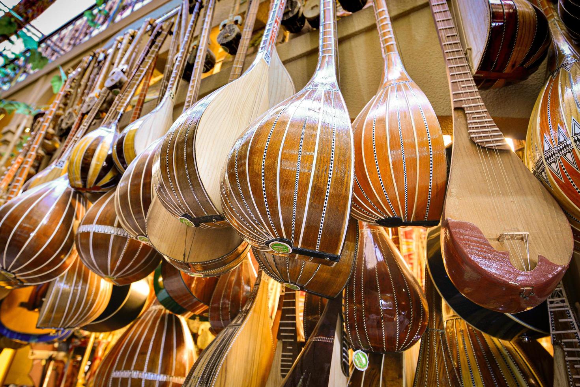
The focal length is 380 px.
The wooden stringed instrument near (102, 138) sits 1.49 m from the camera.
